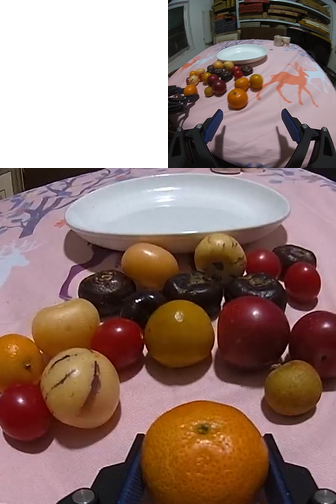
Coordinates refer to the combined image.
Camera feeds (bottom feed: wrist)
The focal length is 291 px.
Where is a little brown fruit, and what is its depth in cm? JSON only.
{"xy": [292, 387], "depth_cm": 13.4}
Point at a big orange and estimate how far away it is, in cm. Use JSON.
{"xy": [204, 460], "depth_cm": 8.7}
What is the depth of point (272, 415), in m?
0.14
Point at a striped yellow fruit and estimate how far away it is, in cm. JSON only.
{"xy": [79, 387], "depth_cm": 11.8}
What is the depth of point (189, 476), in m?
0.09
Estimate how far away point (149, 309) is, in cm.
17.3
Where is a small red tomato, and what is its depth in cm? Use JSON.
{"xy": [23, 411], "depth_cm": 11.7}
